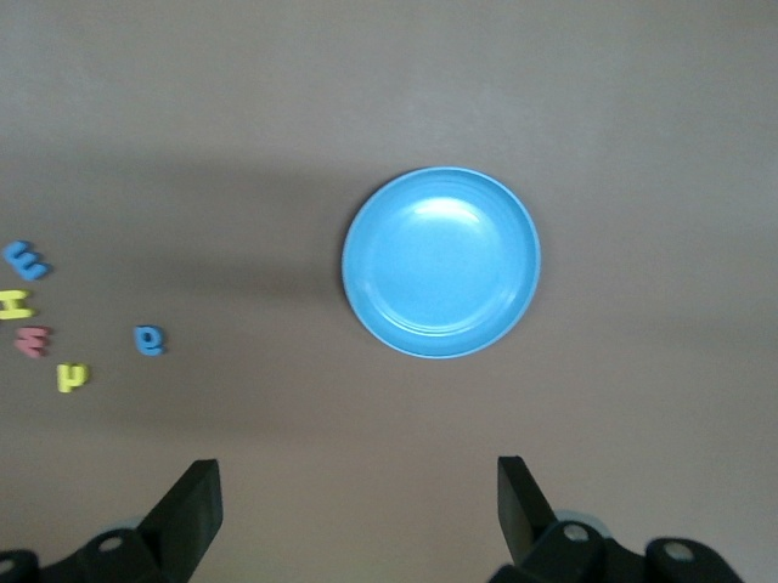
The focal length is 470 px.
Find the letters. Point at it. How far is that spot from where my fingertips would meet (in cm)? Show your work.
Where the fingertips would meet: pixel (360, 464), depth ≈ 16.4 cm
Letters: pixel (150, 339), depth ≈ 50.3 cm
Forward = object depth - fingertip depth = 50.3 - 16.4 = 33.9 cm
Right of the fingertips ≈ -24.9 cm
Down from the fingertips ≈ -1.0 cm
Distance = √(forward² + right² + down²) = √(33.9² + (-24.9)² + (-1.0)²) = 42.1 cm
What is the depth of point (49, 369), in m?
0.508
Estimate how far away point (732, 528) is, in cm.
61.5
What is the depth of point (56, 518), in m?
0.563
